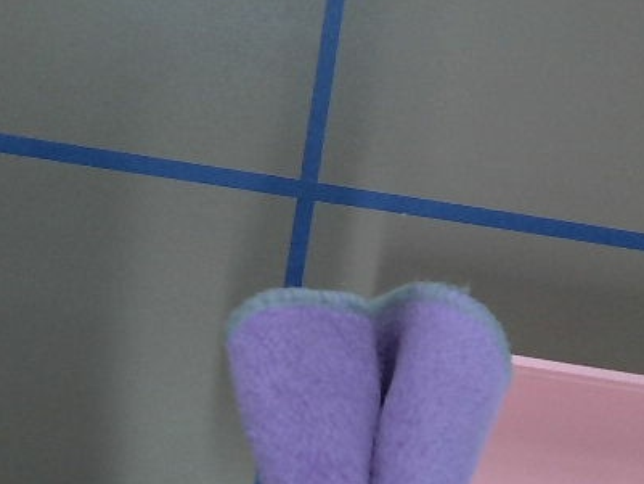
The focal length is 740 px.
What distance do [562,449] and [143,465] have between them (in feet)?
0.75

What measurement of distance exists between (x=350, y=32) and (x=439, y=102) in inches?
2.46

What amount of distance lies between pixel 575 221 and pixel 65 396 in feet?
0.99

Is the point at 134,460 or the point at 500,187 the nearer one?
the point at 134,460

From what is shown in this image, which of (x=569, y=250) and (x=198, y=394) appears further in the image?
(x=569, y=250)

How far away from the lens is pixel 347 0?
0.42 meters

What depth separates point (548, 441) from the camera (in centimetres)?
40.1

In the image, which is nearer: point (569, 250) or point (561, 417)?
point (561, 417)

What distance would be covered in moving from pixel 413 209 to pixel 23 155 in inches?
8.35

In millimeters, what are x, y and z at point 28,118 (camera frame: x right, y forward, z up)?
(-154, 388, 65)

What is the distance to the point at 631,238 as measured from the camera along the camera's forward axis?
1.456 feet

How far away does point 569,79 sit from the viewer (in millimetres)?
441

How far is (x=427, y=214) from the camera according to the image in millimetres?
423

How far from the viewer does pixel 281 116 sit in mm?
411

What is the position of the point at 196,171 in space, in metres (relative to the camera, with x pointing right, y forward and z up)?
(-0.068, 0.401, 0.038)

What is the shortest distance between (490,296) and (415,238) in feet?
0.18

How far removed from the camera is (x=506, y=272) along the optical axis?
16.94 inches

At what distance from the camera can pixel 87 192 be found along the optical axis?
1.284 feet

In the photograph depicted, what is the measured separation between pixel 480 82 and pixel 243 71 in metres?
0.14

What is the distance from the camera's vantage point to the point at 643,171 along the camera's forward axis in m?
0.45

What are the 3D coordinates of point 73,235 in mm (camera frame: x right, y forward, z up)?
(-132, 389, 3)
